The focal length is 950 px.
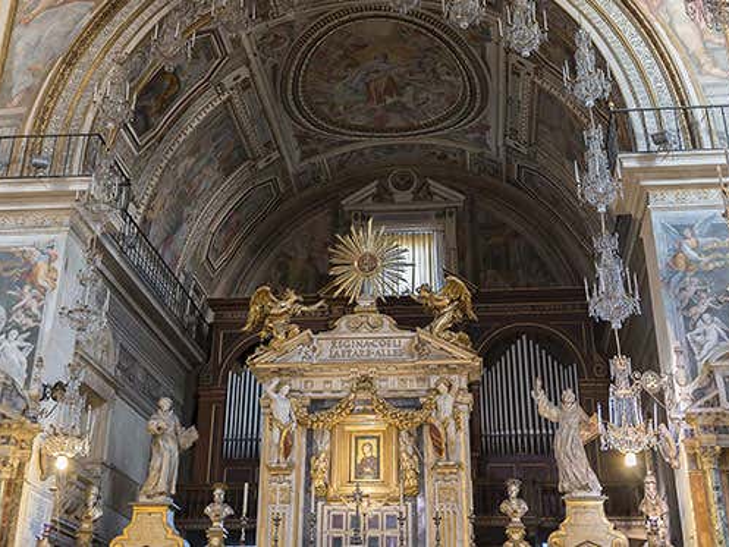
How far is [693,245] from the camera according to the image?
36.8 feet

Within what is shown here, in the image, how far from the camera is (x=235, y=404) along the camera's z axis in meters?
17.1

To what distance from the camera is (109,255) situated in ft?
43.7

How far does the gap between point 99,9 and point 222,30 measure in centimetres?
188

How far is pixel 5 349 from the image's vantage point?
11632 millimetres

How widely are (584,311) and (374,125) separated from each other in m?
5.31

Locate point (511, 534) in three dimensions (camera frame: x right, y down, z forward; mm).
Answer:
(1780, 3171, 11613)

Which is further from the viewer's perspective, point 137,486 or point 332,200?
point 332,200

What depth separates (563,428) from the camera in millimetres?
11466

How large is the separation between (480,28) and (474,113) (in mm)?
2588

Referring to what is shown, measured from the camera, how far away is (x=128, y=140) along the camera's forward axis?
1409cm

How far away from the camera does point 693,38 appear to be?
41.0ft

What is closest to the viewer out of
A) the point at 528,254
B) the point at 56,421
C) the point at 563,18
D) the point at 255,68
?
the point at 56,421

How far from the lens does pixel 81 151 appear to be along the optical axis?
13.2 meters

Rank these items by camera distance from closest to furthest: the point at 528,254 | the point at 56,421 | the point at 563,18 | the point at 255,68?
the point at 56,421 < the point at 563,18 < the point at 255,68 < the point at 528,254

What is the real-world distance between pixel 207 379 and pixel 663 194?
9.13 m

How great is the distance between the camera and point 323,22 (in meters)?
15.9

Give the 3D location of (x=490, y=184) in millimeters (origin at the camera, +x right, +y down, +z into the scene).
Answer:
(2575, -1828, 19524)

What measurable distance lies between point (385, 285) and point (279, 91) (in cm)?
394

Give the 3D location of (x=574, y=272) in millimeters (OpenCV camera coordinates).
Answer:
(4087, -29, 18656)

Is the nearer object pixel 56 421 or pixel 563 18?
pixel 56 421

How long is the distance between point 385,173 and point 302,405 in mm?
7449
